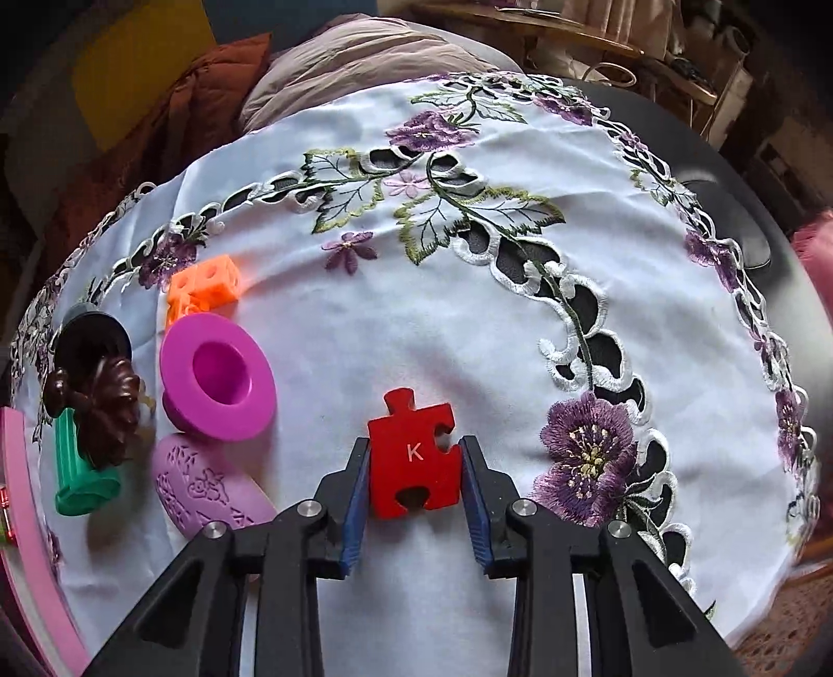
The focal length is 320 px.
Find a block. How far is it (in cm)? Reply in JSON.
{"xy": [406, 456], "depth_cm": 10.5}
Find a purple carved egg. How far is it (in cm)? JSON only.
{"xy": [201, 487], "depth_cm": 9.2}
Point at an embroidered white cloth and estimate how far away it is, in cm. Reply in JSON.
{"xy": [467, 240], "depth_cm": 14.8}
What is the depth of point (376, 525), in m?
0.11
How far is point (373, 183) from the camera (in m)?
0.17
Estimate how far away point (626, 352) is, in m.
0.12
